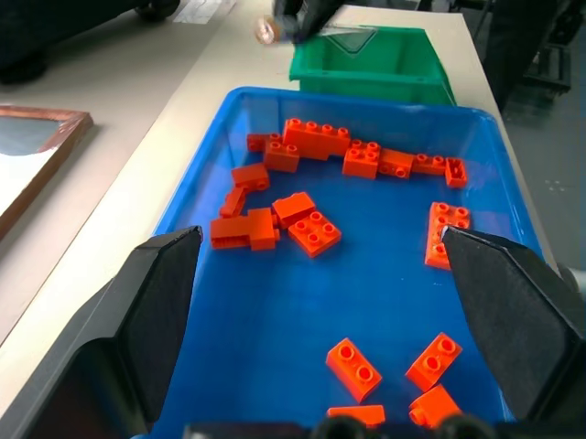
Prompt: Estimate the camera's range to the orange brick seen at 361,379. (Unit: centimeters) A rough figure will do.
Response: About 19 cm

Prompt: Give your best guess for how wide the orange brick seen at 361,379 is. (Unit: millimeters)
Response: About 19 mm

